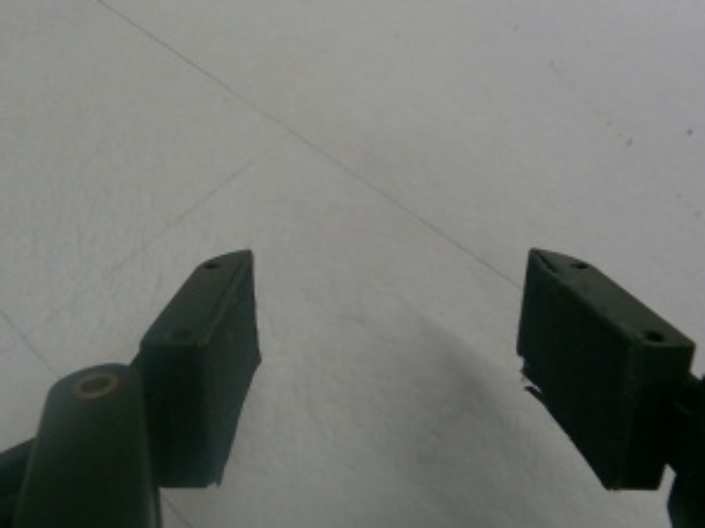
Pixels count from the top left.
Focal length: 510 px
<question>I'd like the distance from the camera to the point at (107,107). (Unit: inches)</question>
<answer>Maybe 6.4 in.</answer>
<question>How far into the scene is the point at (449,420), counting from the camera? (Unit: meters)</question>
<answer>About 0.120 m from the camera.</answer>
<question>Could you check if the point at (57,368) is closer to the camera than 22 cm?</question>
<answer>Yes.</answer>
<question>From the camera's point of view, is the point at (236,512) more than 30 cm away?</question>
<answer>No.</answer>
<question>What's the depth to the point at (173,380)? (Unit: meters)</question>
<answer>It's 0.068 m away.</answer>
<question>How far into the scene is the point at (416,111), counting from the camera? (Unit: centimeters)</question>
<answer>I'd say 17.0 cm.</answer>
